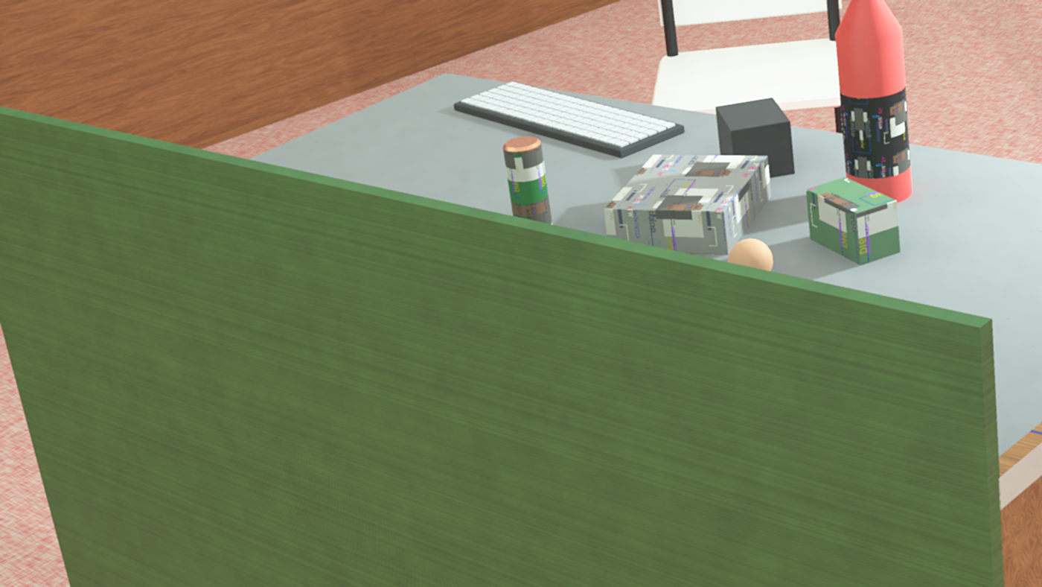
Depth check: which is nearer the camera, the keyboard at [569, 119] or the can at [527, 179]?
can
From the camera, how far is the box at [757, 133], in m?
2.83
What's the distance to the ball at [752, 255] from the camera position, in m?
2.49
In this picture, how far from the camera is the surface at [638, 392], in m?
2.06
